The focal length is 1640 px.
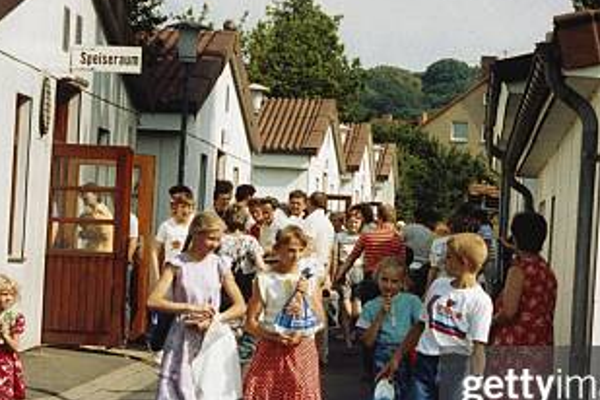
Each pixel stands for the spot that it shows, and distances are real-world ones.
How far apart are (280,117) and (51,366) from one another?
1522 inches

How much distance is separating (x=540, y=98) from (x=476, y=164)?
61.5 meters

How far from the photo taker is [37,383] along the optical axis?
52.7 ft

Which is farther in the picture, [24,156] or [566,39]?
[24,156]

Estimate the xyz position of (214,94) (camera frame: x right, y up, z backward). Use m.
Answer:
(-1.70, 2.11, -32.85)

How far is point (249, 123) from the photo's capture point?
126ft

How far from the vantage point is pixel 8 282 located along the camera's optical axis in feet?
35.4

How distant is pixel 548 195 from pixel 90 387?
641 centimetres

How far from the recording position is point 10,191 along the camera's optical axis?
18.0 m

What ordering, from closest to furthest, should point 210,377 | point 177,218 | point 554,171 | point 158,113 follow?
point 210,377
point 177,218
point 554,171
point 158,113

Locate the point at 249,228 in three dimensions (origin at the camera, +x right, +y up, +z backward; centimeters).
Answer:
(-60, -33, -1944)

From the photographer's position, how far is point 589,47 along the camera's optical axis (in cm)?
1022

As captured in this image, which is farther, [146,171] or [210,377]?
[146,171]

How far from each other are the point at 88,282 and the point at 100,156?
1.53 meters

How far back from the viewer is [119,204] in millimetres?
19358

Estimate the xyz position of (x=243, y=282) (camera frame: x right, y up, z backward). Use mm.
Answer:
(-610, -894, -17743)

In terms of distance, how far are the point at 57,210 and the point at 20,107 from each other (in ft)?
5.63

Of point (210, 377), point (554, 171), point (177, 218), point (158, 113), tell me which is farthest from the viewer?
point (158, 113)

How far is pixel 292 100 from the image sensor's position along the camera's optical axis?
60.1 metres

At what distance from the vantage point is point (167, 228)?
47.0 feet

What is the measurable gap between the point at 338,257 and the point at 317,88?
4517 centimetres

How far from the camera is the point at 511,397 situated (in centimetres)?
1104

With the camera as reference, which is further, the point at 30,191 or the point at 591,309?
the point at 30,191
